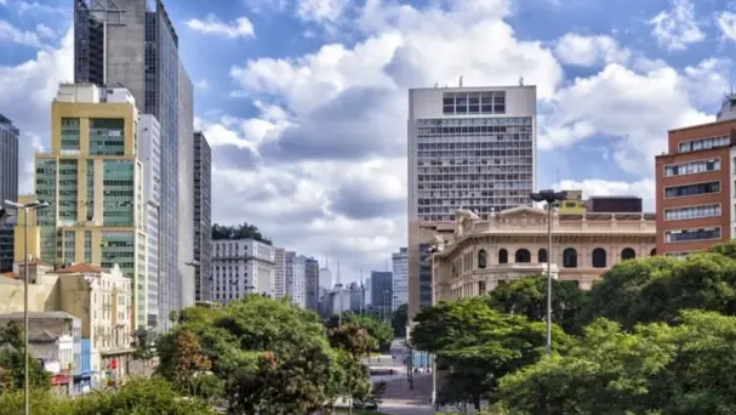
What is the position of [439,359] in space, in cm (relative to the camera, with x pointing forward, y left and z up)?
(6850, -475, -1011)

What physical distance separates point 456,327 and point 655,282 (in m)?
20.0

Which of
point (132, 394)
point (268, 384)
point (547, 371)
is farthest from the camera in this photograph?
point (268, 384)

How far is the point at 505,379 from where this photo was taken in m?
33.6

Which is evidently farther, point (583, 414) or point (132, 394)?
point (132, 394)

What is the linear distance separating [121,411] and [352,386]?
94.8ft

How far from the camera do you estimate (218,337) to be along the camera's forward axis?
72158mm

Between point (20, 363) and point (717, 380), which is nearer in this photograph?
point (717, 380)

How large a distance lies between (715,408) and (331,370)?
41.5m

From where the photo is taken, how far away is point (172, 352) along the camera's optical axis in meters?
69.7

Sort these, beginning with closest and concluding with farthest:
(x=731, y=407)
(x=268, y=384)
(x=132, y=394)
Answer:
(x=731, y=407), (x=132, y=394), (x=268, y=384)

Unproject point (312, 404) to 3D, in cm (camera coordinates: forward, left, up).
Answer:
(5161, 279, -986)

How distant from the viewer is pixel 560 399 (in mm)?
28644

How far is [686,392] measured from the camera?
26.2 metres

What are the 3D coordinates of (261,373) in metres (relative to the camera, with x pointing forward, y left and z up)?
(50.17, 5.19, -8.05)

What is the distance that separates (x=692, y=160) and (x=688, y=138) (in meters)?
2.07

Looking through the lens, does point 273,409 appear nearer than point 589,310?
Yes

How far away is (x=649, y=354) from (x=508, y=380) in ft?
19.5

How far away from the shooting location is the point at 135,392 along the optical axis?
3841 cm

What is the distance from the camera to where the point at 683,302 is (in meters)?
51.1

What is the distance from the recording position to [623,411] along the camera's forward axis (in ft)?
86.4

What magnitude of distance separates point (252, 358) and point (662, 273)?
92.6 feet

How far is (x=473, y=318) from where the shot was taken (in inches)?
2781
